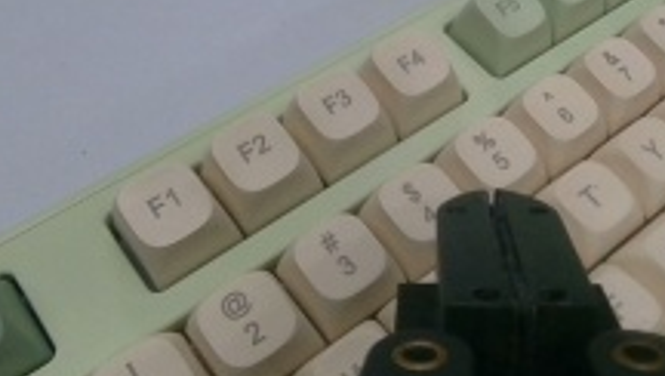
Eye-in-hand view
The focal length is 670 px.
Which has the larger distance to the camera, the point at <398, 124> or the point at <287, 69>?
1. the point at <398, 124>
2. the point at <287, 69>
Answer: 2
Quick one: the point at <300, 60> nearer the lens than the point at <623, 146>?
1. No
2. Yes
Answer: 1
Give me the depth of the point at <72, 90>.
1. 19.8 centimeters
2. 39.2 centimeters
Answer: 1
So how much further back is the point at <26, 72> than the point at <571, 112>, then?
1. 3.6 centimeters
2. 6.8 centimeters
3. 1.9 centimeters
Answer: 2
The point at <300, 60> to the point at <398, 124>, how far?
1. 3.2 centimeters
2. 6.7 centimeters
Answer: 2
